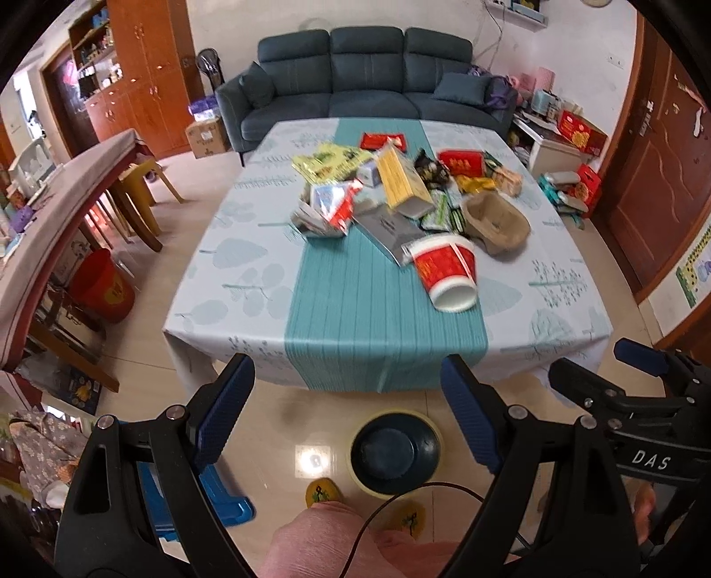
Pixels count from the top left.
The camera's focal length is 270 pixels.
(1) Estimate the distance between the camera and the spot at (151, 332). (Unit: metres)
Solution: 1.01 metres from the camera.
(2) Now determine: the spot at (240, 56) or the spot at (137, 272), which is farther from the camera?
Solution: The spot at (240, 56) is farther.
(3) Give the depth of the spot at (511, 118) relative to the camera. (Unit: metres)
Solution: 1.49 metres from the camera.
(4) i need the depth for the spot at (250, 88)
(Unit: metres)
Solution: The camera is 1.44 metres from the spot at (250, 88).
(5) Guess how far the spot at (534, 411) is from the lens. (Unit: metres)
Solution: Estimated at 0.76 metres.
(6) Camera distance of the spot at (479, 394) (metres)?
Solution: Roughly 0.09 metres from the viewpoint.
